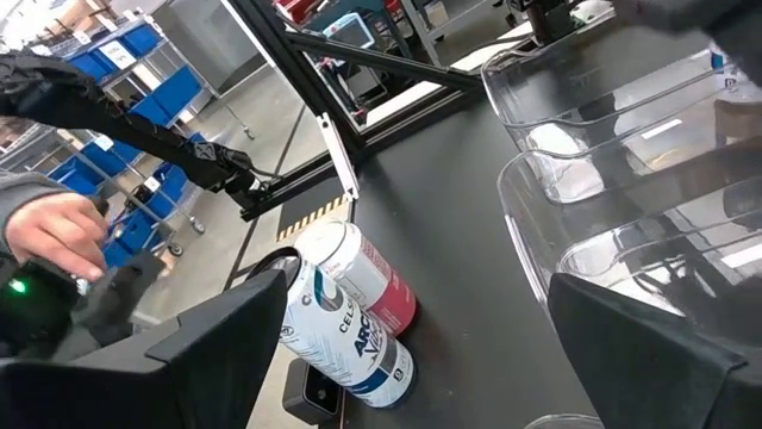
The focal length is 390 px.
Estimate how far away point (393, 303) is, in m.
0.347
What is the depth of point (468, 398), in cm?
29.2
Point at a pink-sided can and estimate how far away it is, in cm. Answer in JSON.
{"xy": [331, 244], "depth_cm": 30.9}
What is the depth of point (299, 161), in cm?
320.2
